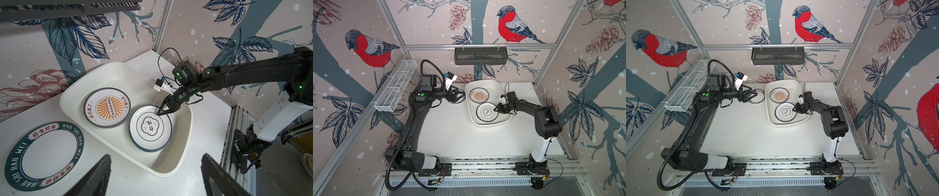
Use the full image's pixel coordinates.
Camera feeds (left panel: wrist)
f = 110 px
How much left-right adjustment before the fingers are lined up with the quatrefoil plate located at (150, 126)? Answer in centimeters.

left: 2.0

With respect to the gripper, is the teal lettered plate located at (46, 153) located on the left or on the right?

left

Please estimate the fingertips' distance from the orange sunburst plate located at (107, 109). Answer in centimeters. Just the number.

42.4

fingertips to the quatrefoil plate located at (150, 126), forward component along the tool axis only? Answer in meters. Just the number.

0.313

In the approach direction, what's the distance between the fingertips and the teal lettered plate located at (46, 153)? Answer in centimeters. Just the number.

17.3

